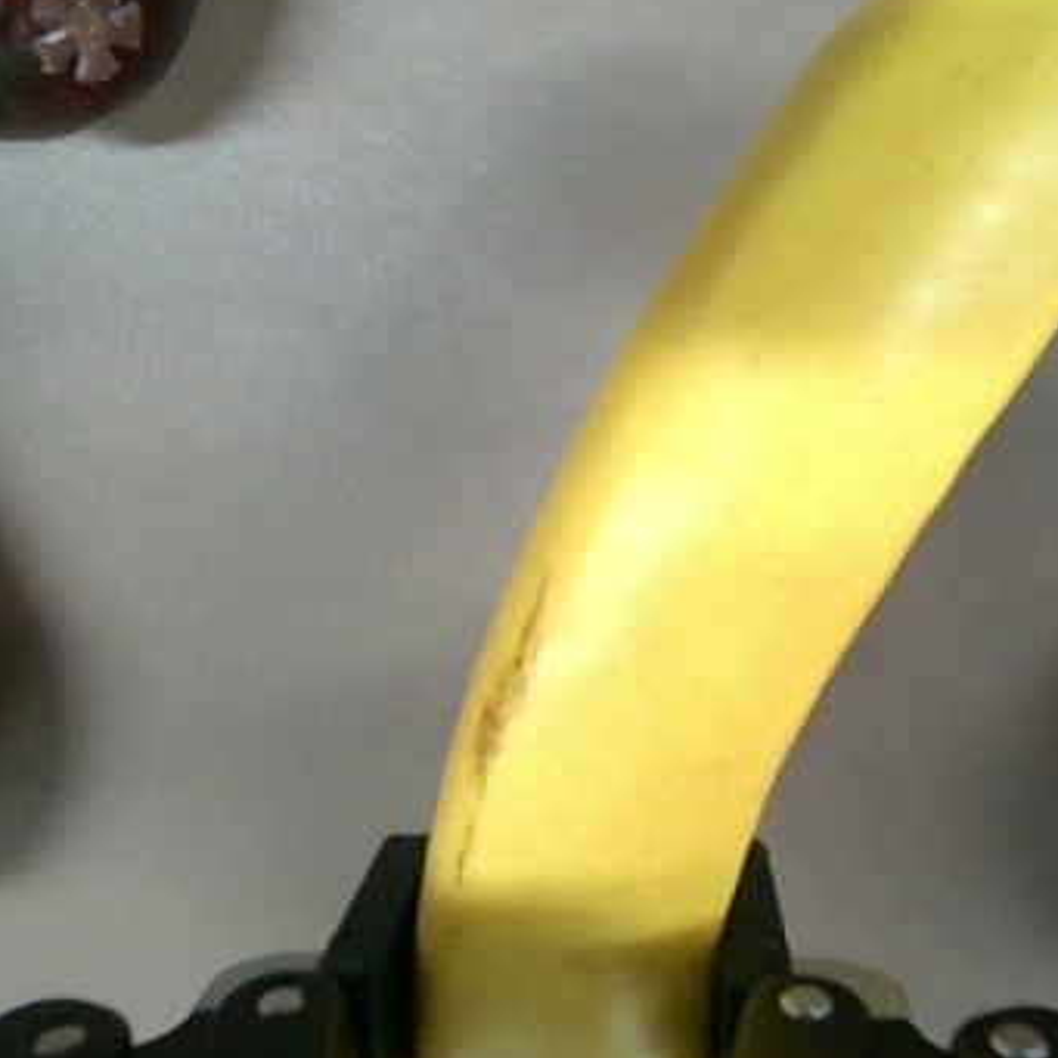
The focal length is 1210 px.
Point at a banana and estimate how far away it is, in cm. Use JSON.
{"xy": [941, 181], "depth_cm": 11.0}
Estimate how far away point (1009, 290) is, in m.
0.112
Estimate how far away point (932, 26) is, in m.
0.114
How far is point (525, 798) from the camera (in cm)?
12.0
